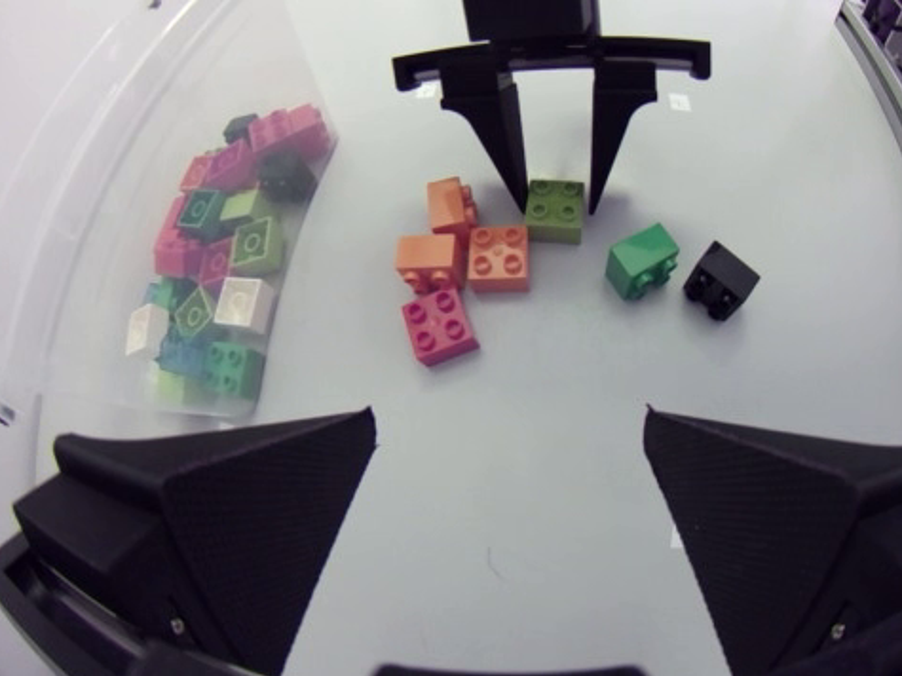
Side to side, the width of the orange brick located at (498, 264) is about 3.1 cm.
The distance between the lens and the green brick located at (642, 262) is 20.3 cm.
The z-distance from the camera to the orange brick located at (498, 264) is 22.6 cm.
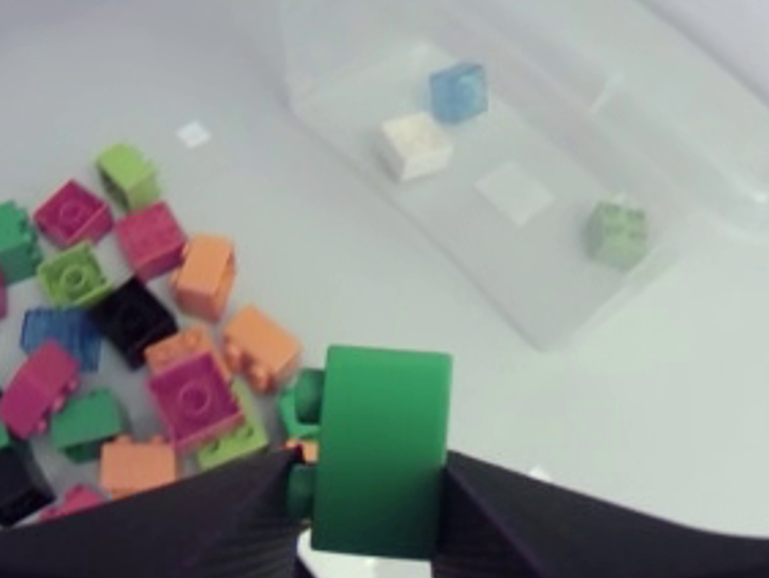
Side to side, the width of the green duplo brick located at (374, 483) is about 1.8 cm.
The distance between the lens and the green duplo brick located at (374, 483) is 9.0 cm.
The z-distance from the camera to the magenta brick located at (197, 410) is 25.1 cm.
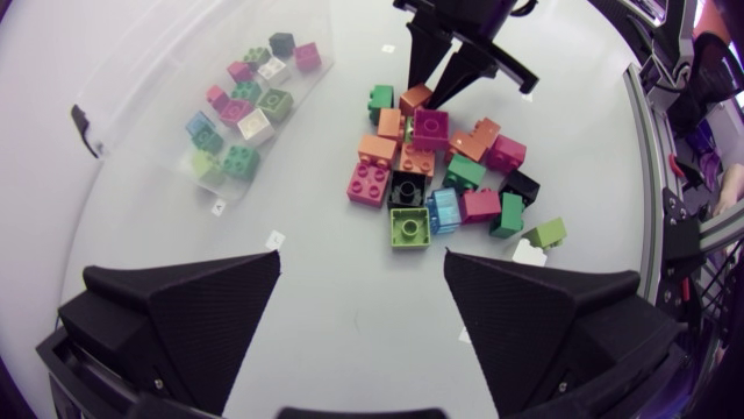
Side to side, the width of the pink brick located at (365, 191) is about 3.2 cm.
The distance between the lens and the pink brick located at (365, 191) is 23.0 cm.
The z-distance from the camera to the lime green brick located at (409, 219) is 22.2 cm.
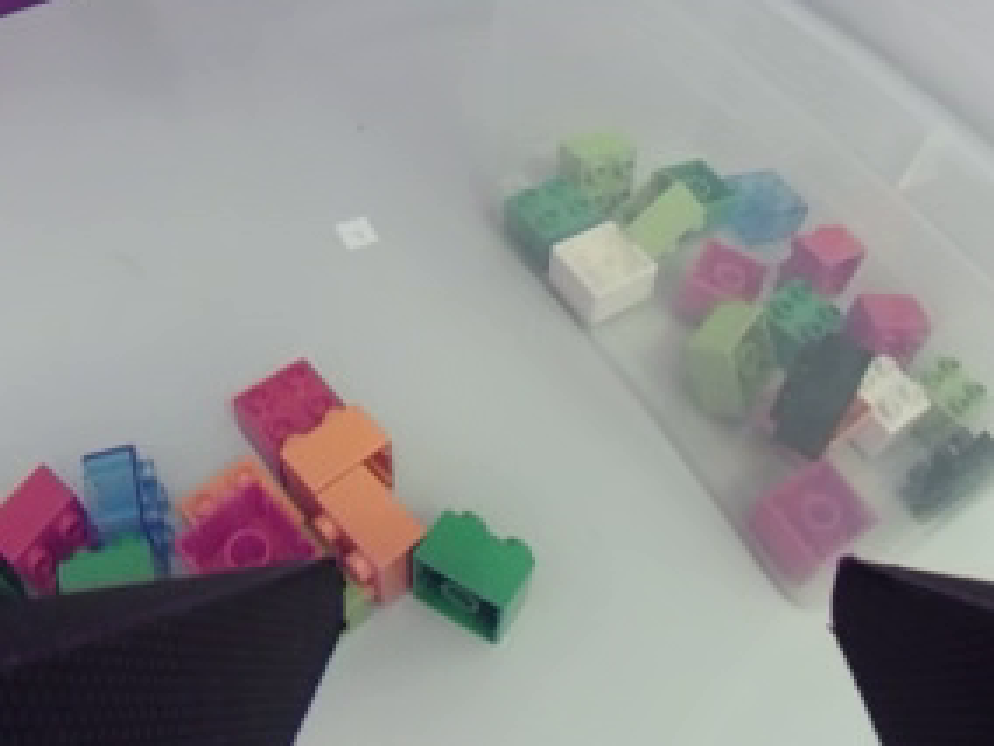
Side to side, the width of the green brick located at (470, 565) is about 3.4 cm.
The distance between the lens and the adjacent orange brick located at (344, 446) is 23.9 cm.
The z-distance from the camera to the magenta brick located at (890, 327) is 17.9 cm.
